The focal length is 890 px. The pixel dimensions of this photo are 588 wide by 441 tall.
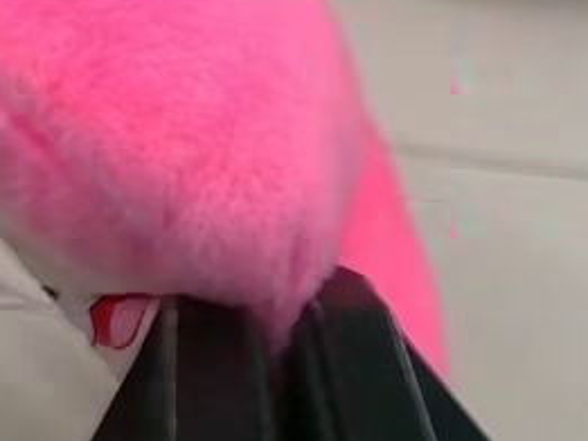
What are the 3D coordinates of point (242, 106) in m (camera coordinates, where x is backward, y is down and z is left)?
(-0.081, -0.010, 0.005)

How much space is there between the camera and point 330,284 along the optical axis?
0.079 meters

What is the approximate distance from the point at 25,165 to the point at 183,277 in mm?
17

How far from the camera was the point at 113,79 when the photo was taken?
78 mm

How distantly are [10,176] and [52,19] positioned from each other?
0.051 ft

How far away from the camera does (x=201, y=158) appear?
0.077 metres

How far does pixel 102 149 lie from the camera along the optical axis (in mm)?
75

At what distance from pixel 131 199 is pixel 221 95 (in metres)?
0.013

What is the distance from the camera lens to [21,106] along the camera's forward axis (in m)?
0.076

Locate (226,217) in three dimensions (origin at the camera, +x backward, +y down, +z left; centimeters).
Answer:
(-7.5, 0.0, 0.6)

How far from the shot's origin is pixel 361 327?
2.89 inches

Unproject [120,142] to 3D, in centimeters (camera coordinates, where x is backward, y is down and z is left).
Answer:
(-7.5, -0.7, 1.5)

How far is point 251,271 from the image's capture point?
7.5 cm

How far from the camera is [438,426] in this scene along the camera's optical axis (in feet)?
0.229

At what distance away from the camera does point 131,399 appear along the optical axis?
0.218ft
